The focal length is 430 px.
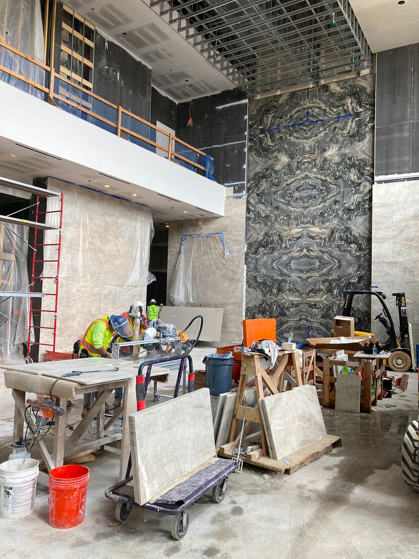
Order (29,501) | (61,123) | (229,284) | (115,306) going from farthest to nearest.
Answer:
(229,284) → (115,306) → (61,123) → (29,501)

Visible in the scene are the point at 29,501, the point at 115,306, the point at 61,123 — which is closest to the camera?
the point at 29,501

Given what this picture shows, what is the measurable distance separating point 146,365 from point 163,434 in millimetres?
762

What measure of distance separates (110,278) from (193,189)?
10.1ft

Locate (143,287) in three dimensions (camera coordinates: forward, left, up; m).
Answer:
(11.28, 1.71, -0.20)

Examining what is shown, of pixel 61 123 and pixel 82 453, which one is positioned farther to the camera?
pixel 61 123

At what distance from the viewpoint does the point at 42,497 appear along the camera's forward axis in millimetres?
3018

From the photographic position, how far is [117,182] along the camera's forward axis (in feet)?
29.9

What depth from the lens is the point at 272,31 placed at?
9.38m

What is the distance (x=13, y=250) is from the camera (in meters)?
8.81

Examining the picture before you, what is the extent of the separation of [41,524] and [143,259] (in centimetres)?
886

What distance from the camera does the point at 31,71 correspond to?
757 cm

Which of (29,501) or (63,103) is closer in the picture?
(29,501)

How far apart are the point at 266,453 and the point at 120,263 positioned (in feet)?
24.8

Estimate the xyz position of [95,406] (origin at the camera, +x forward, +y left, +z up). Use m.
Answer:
(3.59, 0.95, -1.05)

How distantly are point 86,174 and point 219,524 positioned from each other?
7456 millimetres

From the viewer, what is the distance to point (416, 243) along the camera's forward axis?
33.2 feet

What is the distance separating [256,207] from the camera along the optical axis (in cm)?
1240

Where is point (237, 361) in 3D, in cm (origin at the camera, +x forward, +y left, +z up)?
(641, -41, -121)

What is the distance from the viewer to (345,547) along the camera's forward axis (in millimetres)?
2482

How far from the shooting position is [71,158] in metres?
7.83

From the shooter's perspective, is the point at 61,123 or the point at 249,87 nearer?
the point at 61,123

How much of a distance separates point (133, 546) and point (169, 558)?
0.25 m
